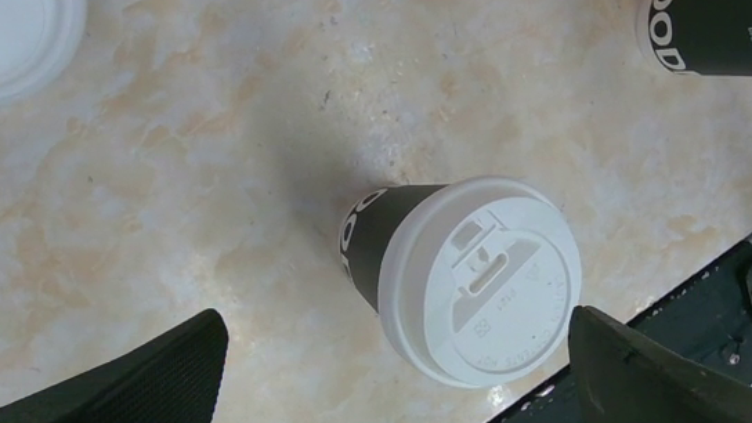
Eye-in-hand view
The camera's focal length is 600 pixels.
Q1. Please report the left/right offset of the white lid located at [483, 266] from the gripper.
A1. Right by 3.3 centimeters.

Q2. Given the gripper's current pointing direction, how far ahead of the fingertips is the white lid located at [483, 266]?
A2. 6.0 centimeters.

